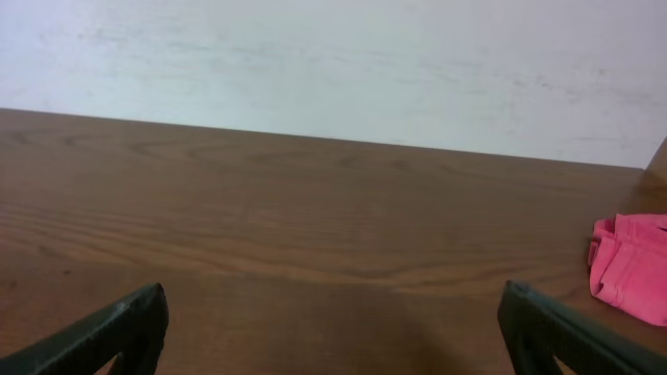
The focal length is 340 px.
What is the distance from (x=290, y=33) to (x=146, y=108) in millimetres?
294

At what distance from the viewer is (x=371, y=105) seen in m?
0.58

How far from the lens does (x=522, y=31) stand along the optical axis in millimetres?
518

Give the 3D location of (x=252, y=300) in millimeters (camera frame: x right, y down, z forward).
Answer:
(-68, 101, 297)

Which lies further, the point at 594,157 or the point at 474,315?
the point at 594,157

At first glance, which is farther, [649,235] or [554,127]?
[554,127]

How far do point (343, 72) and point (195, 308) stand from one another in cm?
41.5

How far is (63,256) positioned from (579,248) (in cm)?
55.8

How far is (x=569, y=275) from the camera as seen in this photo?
0.36m

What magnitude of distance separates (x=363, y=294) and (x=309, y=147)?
12.52 inches

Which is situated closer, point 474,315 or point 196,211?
point 474,315

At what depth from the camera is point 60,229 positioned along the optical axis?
35.2cm

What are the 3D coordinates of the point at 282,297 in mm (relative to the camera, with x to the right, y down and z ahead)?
(-43, 100, 302)

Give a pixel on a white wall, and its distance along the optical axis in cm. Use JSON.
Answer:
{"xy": [334, 61], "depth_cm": 54.2}

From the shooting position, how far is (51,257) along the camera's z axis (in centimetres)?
31.9

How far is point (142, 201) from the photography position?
407mm

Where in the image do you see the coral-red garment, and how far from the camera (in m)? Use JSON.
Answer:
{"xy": [630, 266], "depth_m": 0.343}

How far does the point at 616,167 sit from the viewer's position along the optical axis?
61.7cm

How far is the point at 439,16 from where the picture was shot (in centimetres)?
50.9
